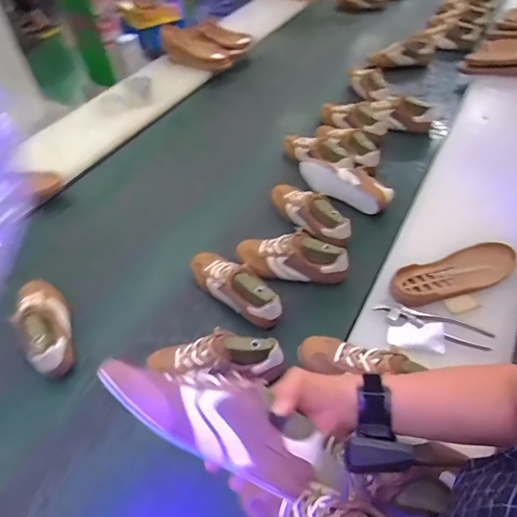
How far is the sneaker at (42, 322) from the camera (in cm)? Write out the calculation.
Edge pixels: (25, 283), (66, 374)
True span across the line of sight ≈ 18.8 cm
Apparent span = sqrt((66 - 25)^2 + (374 - 283)^2) = 100 px
Focal length ≈ 410 px
Depth = focal length * true span / apparent span = 410 * 18.8 / 100 = 77.1 cm
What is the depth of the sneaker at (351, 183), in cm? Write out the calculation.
Edge pixels: (299, 162), (389, 203)
True span across the line of sight ≈ 24.5 cm
Apparent span = sqrt((389 - 299)^2 + (203 - 162)^2) = 99 px
Depth = focal length * true span / apparent span = 410 * 24.5 / 99 = 101.5 cm
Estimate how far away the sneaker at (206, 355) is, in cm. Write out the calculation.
Edge pixels: (148, 356), (284, 368)
True span across the line of sight ≈ 23.5 cm
Apparent span = sqrt((284 - 148)^2 + (368 - 356)^2) = 137 px
Depth = focal length * true span / apparent span = 410 * 23.5 / 137 = 70.3 cm
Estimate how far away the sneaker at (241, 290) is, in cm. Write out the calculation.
Edge pixels: (192, 257), (279, 316)
True span across the line of sight ≈ 21.4 cm
Apparent span = sqrt((279 - 192)^2 + (316 - 257)^2) = 105 px
Depth = focal length * true span / apparent span = 410 * 21.4 / 105 = 83.6 cm
